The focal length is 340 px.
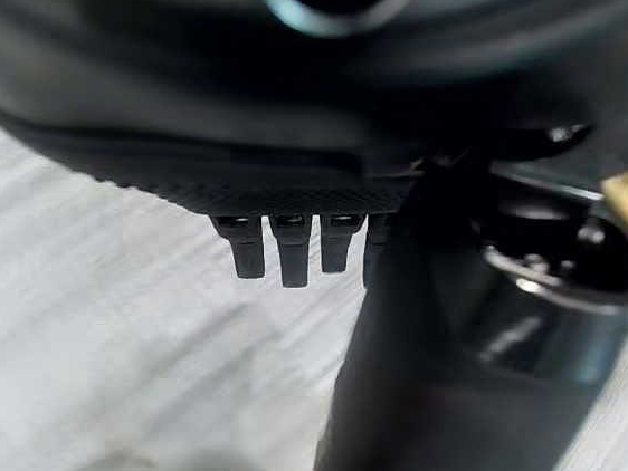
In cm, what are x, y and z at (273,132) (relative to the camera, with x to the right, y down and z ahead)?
(-0.7, -1.9, 6.2)

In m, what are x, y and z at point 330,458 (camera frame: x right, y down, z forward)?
(0.005, 0.065, 0.096)

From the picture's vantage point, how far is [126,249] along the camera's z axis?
53.8 cm

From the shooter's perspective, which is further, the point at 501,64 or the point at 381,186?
the point at 381,186

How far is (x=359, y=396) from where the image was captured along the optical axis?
3.15 inches

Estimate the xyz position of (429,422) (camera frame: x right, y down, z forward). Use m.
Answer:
(0.023, 0.038, 0.066)

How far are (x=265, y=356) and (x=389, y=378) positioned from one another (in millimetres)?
491

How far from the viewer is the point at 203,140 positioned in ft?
0.209

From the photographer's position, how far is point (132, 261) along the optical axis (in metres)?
0.534

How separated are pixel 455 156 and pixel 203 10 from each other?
45 mm

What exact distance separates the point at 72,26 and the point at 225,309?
0.518 metres

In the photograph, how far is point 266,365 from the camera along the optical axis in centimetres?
52.2

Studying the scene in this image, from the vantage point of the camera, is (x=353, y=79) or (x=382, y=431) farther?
(x=382, y=431)

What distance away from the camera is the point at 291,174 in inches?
2.78

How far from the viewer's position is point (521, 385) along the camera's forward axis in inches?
2.24

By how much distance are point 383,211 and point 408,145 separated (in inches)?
0.97

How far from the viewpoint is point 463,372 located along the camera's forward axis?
0.059 metres

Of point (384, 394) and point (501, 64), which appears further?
point (384, 394)

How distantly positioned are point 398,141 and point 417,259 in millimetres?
22

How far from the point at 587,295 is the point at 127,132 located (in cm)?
8.0

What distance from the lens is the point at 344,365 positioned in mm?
89
